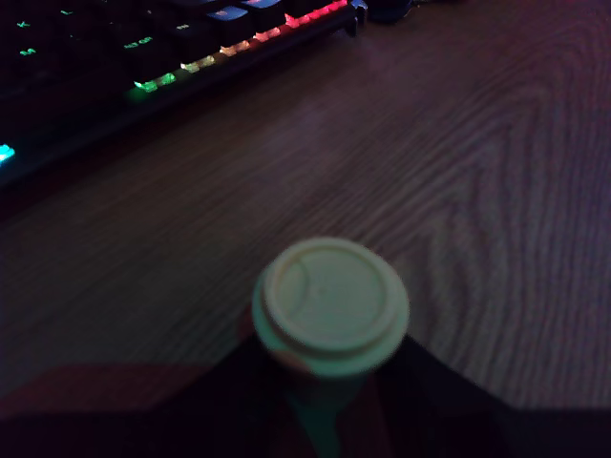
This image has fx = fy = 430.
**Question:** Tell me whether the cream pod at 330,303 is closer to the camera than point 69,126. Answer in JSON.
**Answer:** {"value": true}

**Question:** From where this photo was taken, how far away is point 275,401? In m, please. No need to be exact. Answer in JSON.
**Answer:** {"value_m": 0.11}

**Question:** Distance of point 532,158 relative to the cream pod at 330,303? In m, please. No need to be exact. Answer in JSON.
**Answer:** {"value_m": 0.16}

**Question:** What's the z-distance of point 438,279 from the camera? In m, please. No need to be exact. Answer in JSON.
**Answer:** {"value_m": 0.15}

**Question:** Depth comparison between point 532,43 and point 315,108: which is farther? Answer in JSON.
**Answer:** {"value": "point 532,43"}

